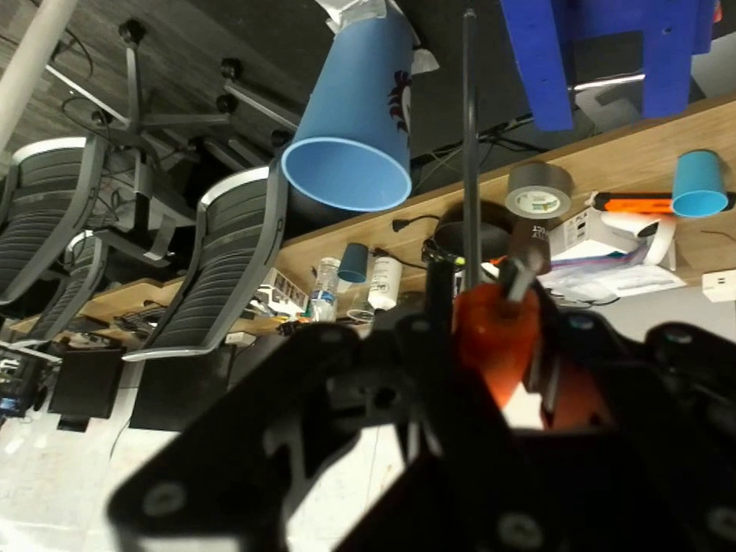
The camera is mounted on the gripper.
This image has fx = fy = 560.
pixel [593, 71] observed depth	42.3 cm
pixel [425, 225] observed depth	123.4 cm
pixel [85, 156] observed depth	178.0 cm
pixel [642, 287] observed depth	113.9 cm
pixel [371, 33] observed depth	40.4 cm
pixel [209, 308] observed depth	156.1 cm
